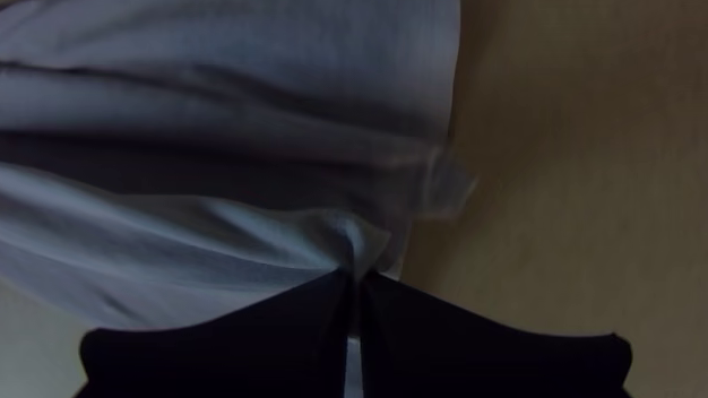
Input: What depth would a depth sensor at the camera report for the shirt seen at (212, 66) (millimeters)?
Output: Approx. 155 millimeters
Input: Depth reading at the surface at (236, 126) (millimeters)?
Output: Approx. 159 millimeters
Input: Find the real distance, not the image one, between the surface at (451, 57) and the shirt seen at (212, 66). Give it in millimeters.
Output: Approx. 103 millimeters
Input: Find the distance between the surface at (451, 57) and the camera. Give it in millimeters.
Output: Approx. 148 millimeters
